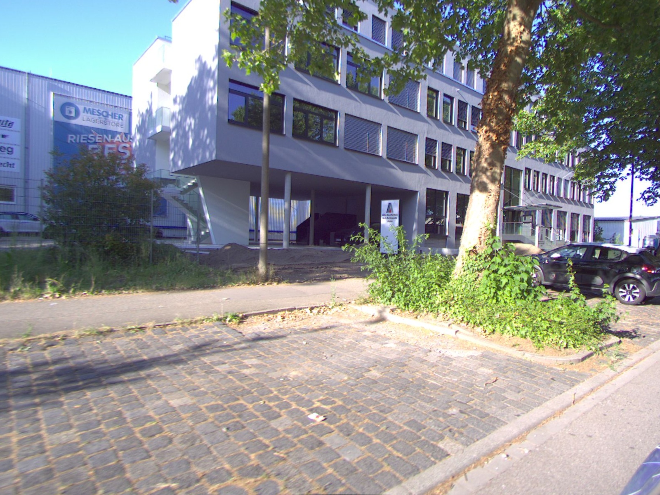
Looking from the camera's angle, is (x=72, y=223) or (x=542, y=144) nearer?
(x=72, y=223)

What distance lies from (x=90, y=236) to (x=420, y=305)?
881cm

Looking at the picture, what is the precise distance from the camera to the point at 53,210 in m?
10.6

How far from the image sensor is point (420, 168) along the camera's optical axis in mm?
26607

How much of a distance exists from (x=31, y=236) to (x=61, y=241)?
594 mm

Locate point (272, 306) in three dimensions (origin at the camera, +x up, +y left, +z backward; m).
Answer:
(-0.98, 0.99, -7.08)

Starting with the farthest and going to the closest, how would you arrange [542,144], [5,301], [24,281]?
[542,144] → [24,281] → [5,301]

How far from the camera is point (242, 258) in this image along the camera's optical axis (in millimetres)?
13868

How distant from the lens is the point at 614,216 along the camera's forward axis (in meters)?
59.4

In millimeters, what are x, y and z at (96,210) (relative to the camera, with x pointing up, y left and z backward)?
(943, 6168, -11004)

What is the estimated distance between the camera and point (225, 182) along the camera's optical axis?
24.2 metres

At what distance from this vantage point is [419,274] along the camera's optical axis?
7450 mm

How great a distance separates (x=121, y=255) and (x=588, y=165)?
21.3m

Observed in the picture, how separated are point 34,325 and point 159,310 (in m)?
1.59

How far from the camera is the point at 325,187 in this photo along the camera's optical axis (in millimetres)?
27778

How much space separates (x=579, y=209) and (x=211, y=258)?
43.4m

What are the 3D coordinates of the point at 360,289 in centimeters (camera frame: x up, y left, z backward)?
(-94, -72, -953)

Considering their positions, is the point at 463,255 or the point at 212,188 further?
the point at 212,188

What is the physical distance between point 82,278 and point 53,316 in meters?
3.00

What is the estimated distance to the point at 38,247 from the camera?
32.1ft

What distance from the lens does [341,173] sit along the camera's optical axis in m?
22.4

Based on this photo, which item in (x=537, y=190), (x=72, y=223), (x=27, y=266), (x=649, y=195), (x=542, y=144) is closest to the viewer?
(x=27, y=266)

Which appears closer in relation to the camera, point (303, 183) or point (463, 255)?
point (463, 255)
